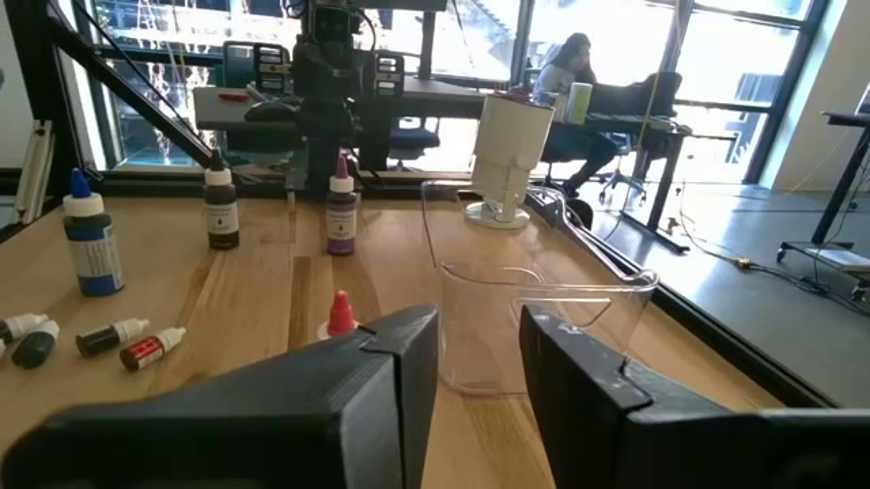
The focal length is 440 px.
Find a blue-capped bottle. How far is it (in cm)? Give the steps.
Position in the image: (89, 230)
Edges: (77, 168), (102, 295)
Span in the image = √((102 - 77)² + (295 - 168)²) = 129 px
Physical span ≈ 11.9 cm
Depth = focal length · physical span / span in the image = 440 · 11.9 / 129 = 40.6 cm
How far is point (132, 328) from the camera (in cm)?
36.2
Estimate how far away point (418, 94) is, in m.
1.105
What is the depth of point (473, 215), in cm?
71.6
